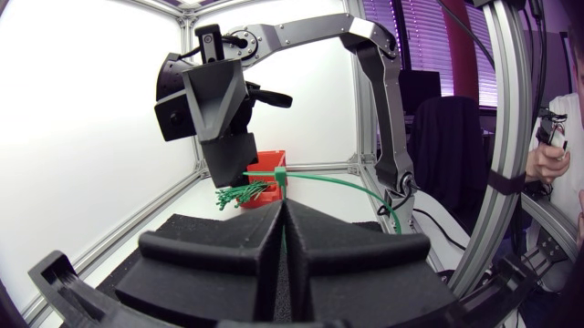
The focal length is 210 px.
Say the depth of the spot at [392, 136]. Roughly 34.5 centimetres from the viewpoint.
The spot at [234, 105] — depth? Roughly 14.5 centimetres from the viewpoint.
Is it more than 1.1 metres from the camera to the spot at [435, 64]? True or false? True.
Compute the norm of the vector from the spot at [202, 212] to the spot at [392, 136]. I get 56.9 centimetres.
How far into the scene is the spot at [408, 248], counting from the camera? The spot at [408, 248] sits about 3.7 centimetres away.
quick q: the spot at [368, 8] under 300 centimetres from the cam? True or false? True.
